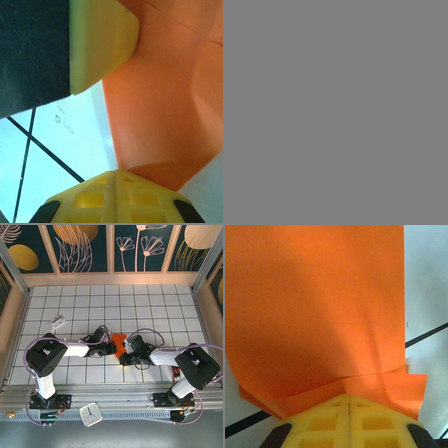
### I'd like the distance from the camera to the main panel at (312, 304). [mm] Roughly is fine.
81 millimetres

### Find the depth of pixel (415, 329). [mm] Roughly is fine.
128 millimetres

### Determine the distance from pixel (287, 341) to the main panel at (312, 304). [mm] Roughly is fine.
19 millimetres

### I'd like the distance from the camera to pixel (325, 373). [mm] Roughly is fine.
87 millimetres

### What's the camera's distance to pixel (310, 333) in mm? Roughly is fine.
81 millimetres

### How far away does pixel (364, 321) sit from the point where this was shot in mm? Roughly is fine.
99 millimetres

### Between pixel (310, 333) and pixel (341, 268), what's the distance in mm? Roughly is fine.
35 millimetres

